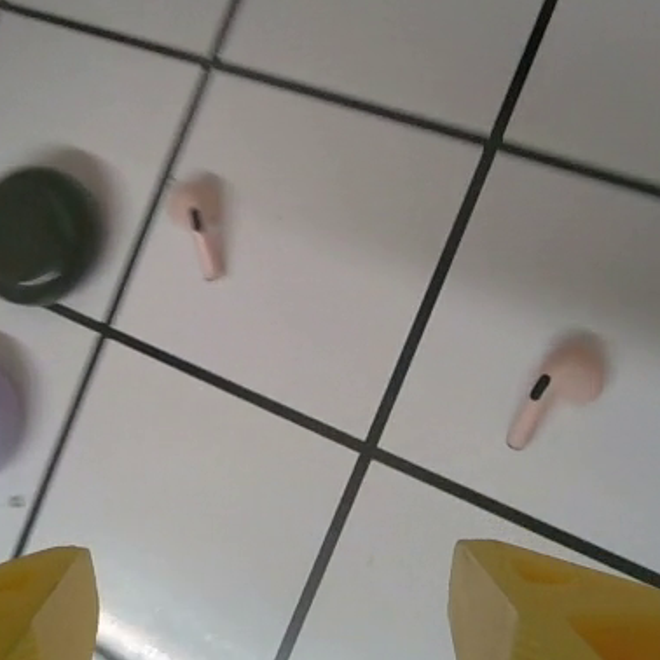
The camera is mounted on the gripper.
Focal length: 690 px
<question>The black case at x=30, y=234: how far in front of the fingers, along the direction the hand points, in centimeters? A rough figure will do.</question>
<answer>16</answer>
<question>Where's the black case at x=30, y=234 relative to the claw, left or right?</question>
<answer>left</answer>
